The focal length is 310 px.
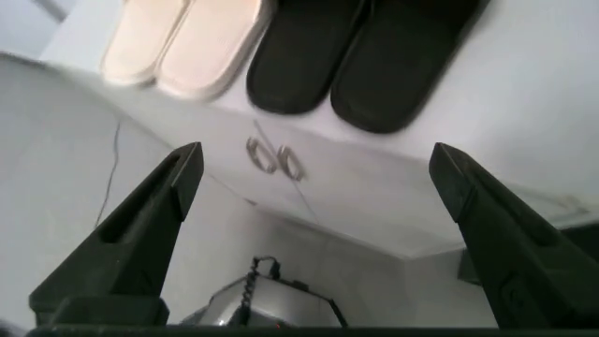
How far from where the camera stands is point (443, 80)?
0.33 meters

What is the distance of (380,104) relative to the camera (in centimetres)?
31.8

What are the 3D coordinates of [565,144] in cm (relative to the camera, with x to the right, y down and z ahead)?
(24.6, -2.1, 28.0)

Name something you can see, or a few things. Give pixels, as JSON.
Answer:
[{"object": "black slippers", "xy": [366, 51]}, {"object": "handles", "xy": [283, 161]}]

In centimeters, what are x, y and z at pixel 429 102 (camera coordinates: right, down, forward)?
(13.9, -7.0, 32.5)

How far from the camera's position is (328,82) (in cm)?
33.9

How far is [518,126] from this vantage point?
295 millimetres

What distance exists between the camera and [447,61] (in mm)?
328

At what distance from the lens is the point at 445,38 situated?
1.058ft

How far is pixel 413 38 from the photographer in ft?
1.08

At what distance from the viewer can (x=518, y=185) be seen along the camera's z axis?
0.920ft
